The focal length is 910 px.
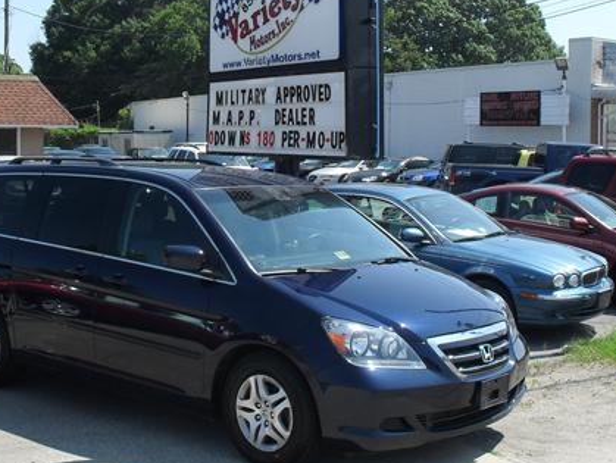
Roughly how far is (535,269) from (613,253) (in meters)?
2.62

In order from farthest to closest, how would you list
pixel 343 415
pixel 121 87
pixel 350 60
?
1. pixel 121 87
2. pixel 350 60
3. pixel 343 415

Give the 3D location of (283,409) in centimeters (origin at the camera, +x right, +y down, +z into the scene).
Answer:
(-14, 100, 515)

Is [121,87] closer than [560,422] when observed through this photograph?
No

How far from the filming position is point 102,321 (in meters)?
6.06

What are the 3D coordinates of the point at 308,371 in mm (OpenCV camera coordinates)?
(0, 761, 5004)

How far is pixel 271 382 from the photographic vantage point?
5208 mm

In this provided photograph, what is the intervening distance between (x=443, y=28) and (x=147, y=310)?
66.8 m

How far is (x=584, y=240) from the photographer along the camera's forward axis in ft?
36.5

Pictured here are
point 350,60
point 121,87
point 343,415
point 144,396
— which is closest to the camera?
point 343,415

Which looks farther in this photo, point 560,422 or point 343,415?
point 560,422

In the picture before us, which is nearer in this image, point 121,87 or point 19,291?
point 19,291

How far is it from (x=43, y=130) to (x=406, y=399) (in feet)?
99.4

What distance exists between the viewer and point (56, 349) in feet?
21.0

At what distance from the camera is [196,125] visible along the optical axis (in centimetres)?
5951

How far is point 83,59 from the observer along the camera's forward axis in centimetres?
7911

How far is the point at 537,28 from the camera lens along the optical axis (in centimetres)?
7320

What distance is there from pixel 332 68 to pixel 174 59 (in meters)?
64.3

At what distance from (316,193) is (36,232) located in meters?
2.11

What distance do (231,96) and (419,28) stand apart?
6073cm

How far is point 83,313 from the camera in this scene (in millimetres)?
6204

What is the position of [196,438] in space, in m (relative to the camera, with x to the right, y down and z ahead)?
(-0.71, 1.32, 5.85)

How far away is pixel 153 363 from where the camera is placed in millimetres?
5762
